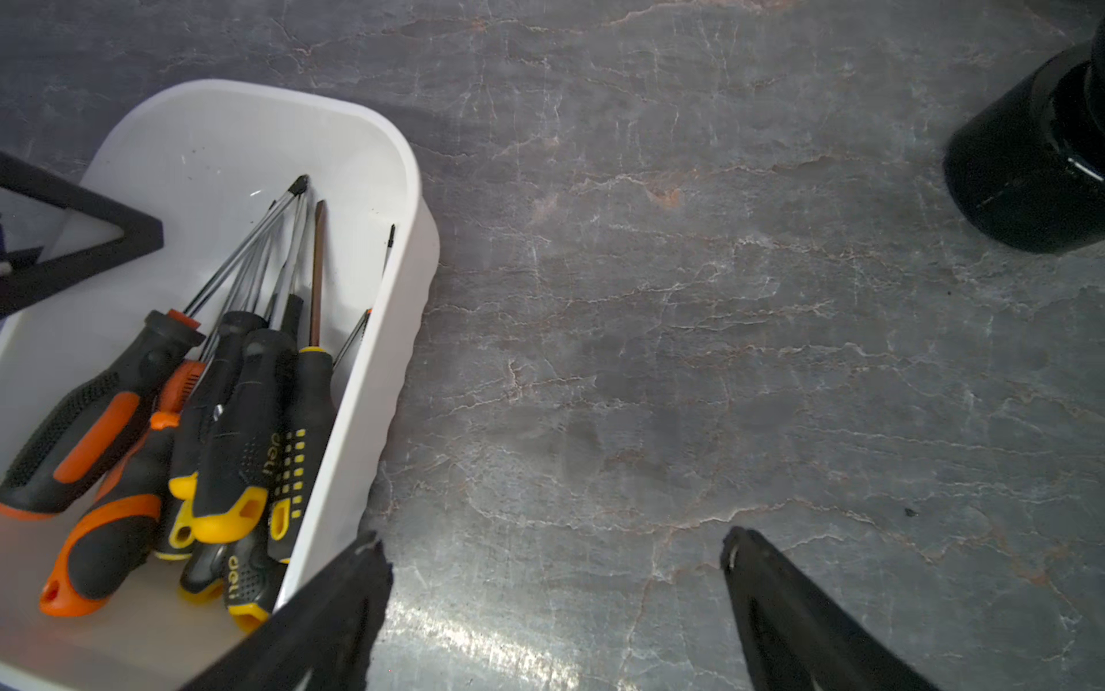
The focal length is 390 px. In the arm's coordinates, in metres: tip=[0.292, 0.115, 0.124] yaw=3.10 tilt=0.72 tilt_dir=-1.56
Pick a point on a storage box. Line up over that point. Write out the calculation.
Storage box: at (213, 147)
Where the gripper would land: (564, 498)
Gap right in the image ≈ -0.187 m
Gap up in the image ≈ 0.165 m
Image right, in the arm's axes = (cos(yaw), sin(yaw)) = (cos(3.10), sin(3.10)) = (-0.999, 0.042)
Image up, in the arm's axes = (-sin(yaw), cos(yaw)) = (-0.042, -0.999)
Move = gap right · image right + gap up · image up = -0.187 · (-0.999, 0.042) + 0.165 · (-0.042, -0.999) = (0.180, -0.173) m
Target = tip + move = (0.292, 0.115) + (0.180, -0.173) = (0.472, -0.058) m
Distance to move = √(0.180² + (-0.173)²) = 0.250 m
Lined up before moving (within 0.02 m)? 0.250 ≥ 0.02, so no
